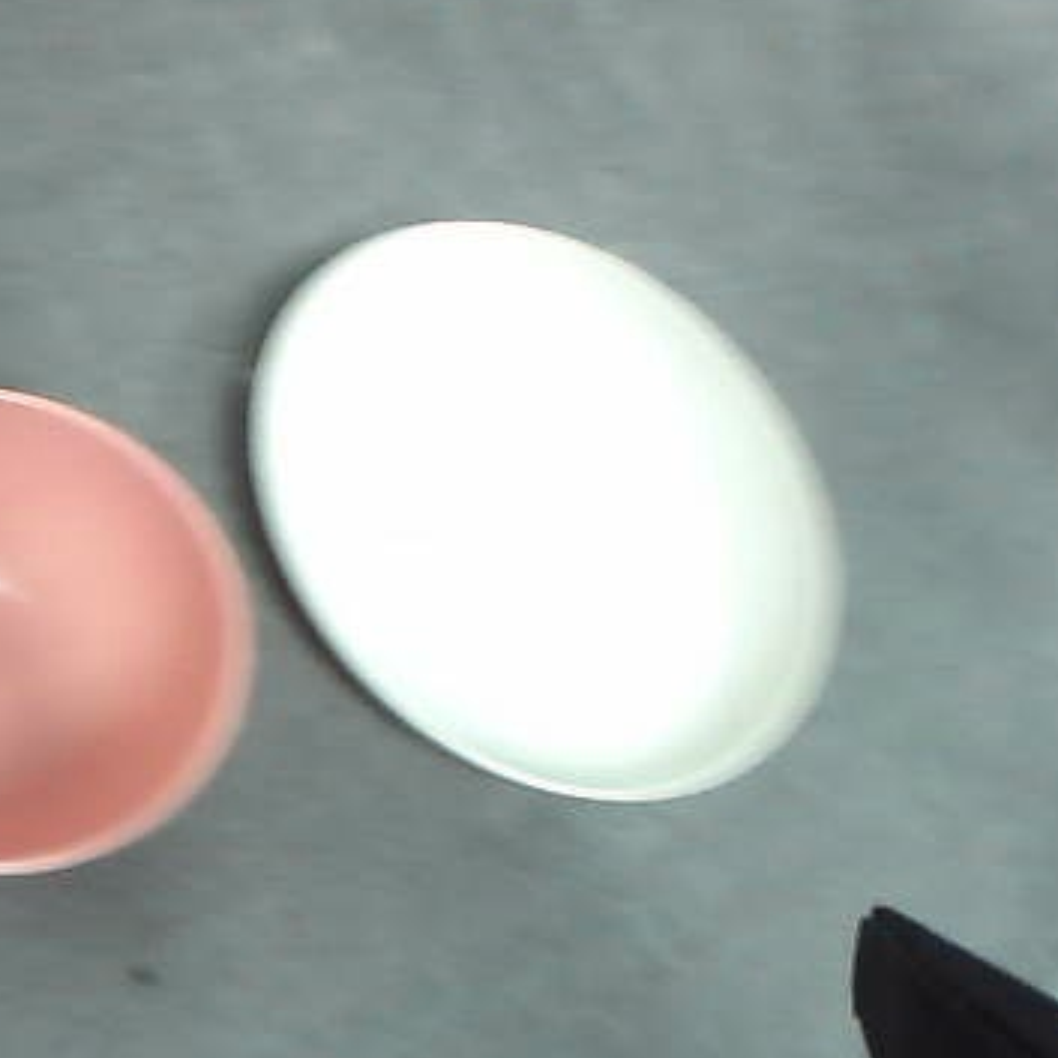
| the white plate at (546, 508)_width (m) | 0.21 |
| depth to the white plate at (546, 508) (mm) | 452 |
